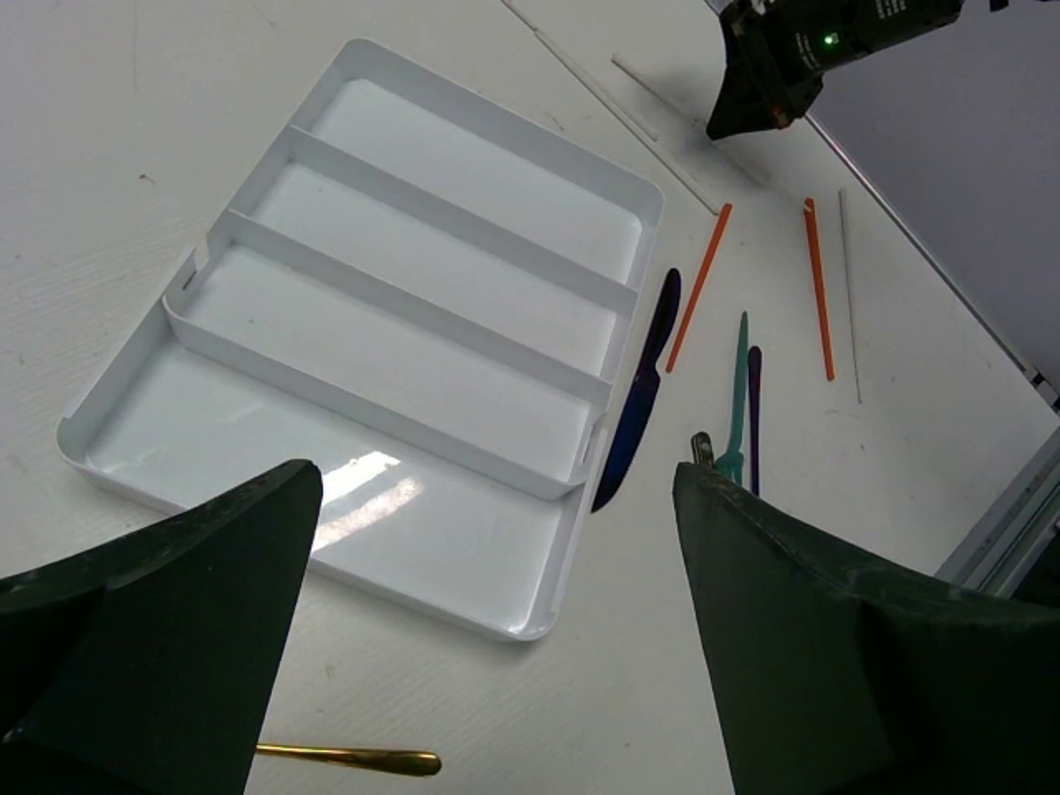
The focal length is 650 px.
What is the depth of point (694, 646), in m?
0.411
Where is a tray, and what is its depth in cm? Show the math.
Position in the image: (403, 315)
Edge pixels: (209, 253), (606, 406)
Span in pixels = √((606 − 209)² + (406 − 253)²) = 425 px
Real span ≈ 26.9 cm
Depth = focal length × real span ÷ span in pixels = 650 × 26.9 ÷ 425 = 41.1 cm
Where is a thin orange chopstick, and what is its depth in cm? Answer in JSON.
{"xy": [726, 211], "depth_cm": 56.9}
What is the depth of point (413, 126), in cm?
49.6
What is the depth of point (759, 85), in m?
0.499
